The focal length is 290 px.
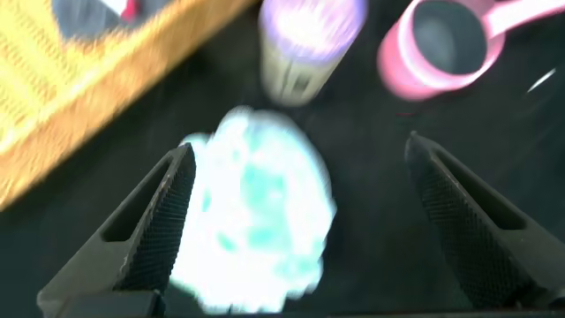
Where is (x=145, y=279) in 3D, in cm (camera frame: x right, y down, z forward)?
(-3.5, 3.3, 7.6)

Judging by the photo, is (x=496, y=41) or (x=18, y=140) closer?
(x=18, y=140)

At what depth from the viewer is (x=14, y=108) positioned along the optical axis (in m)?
0.258

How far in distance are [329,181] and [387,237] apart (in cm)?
7.9

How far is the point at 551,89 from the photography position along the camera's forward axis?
1.000 feet

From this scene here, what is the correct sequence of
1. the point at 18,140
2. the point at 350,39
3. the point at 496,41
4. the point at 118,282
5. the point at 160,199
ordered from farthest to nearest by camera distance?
1. the point at 496,41
2. the point at 18,140
3. the point at 350,39
4. the point at 160,199
5. the point at 118,282

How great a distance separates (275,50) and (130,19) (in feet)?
0.501

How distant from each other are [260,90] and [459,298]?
284 mm

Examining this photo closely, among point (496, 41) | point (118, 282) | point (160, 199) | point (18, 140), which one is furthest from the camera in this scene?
point (496, 41)

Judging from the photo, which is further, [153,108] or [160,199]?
[153,108]

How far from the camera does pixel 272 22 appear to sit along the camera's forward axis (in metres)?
0.174

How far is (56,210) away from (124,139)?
89 millimetres

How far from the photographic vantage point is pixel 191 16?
22.9 centimetres

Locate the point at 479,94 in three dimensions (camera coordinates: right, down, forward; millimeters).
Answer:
(213, -66, 297)

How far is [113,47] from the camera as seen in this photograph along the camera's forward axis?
265mm

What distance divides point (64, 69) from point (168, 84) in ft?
0.308

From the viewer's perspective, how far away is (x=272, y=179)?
18.7cm

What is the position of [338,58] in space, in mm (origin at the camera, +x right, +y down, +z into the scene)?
(42, -67, 192)

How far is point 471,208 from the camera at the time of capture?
8.1 centimetres

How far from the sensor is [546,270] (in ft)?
0.211

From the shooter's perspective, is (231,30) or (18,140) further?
(231,30)

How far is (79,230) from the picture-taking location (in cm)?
26.2

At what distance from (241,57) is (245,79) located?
0.073 ft
